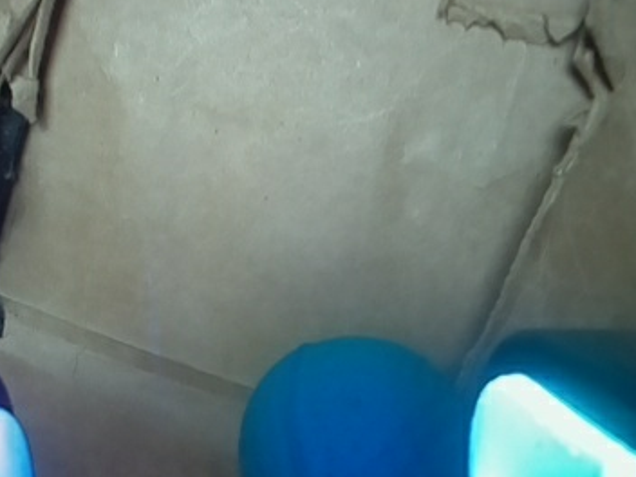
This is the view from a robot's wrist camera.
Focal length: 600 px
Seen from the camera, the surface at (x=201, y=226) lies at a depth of 12.5 centimetres.
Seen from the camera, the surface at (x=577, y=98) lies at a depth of 12.3 centimetres.
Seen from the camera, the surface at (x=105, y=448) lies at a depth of 13.1 centimetres.
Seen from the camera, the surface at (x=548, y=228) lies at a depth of 12.5 centimetres.
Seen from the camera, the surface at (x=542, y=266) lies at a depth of 12.6 centimetres.
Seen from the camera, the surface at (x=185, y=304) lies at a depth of 12.7 centimetres.
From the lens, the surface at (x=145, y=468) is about 13.2 centimetres away.
